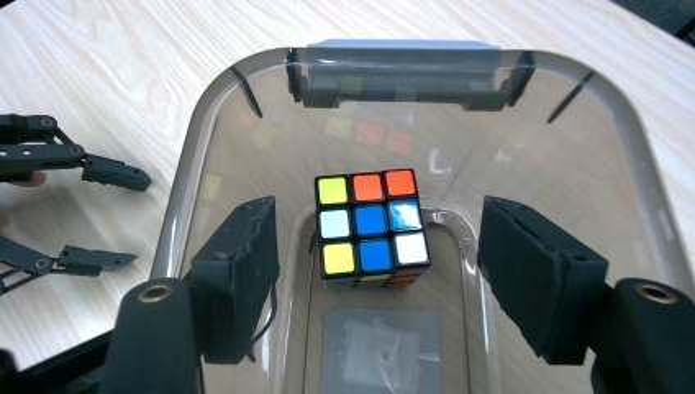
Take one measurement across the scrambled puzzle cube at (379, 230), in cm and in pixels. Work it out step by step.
True size ~ 5.4 cm
Endpoints: (318, 236), (422, 226)
Size in the image = sqrt((422 - 318)**2 + (236 - 226)**2) = 104 px
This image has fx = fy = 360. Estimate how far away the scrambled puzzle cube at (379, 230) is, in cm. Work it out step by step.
Distance = focal length * true size / size in the image = 360 * 5.4 / 104 = 18.7 cm
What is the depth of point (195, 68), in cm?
30.7
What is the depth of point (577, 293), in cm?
6.7
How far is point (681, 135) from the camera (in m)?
0.267
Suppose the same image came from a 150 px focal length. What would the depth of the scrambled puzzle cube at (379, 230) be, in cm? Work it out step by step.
Distance = focal length * true size / size in the image = 150 * 5.4 / 104 = 7.8 cm
